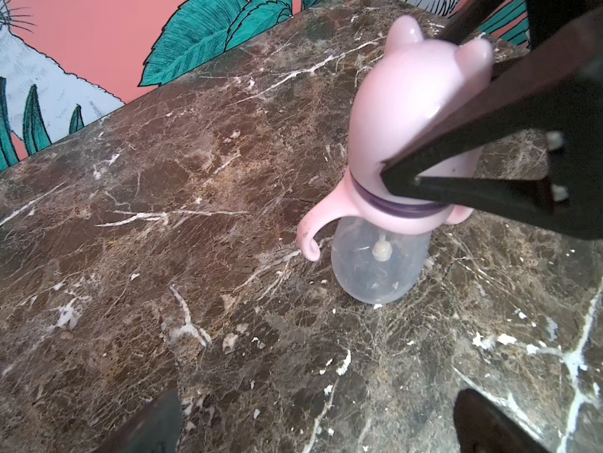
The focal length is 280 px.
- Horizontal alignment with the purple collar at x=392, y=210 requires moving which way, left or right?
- Right!
